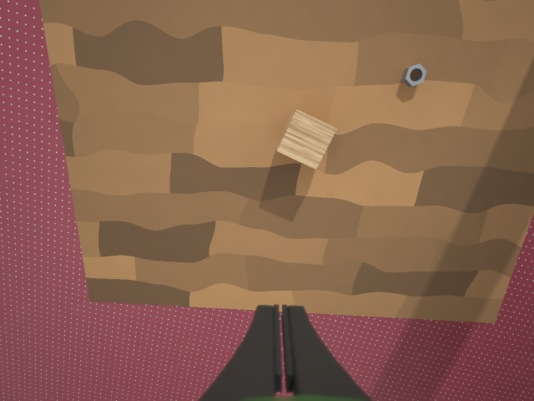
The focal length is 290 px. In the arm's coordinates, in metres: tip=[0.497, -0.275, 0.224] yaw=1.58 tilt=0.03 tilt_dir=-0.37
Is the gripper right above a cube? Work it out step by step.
Cube: at (305, 139)
Spot straight below the gripper: (275, 168)
Gap right in the picture ≈ 0.029 m
Gap up in the picture ≈ 0.040 m
Picture right, in the arm's axes = (cos(yaw), sin(yaw)) = (cos(1.58), sin(1.58)) = (-0.009, 1.000)
Picture up, in the arm's axes = (-sin(yaw), cos(yaw)) = (-1.000, -0.009)
Move = gap right × picture right + gap up × picture up = 0.029 × (-0.009, 1.000) + 0.040 × (-1.000, -0.009) = (-0.040, 0.029) m
Goal = tip + move = (0.497, -0.275) + (-0.040, 0.029) = (0.457, -0.246) m
Distance to move = √((-0.040)² + 0.029²) = 0.049 m
Lined up (within 0.02 m)? 0.049 ≥ 0.02, so no
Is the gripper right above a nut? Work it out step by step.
Nut: at (420, 77)
Spot straight below the gripper: (275, 168)
Gap right in the picture ≈ 0.151 m
Gap up in the picture ≈ 0.101 m
Picture right, in the arm's axes = (cos(yaw), sin(yaw)) = (cos(1.58), sin(1.58)) = (-0.009, 1.000)
Picture up, in the arm's axes = (-sin(yaw), cos(yaw)) = (-1.000, -0.009)
Move = gap right × picture right + gap up × picture up = 0.151 × (-0.009, 1.000) + 0.101 × (-1.000, -0.009) = (-0.102, 0.150) m
Goal = tip + move = (0.497, -0.275) + (-0.102, 0.150) = (0.395, -0.125) m
Distance to move = √((-0.102)² + 0.150²) = 0.181 m
Lined up (within 0.02 m)? 0.181 ≥ 0.02, so no
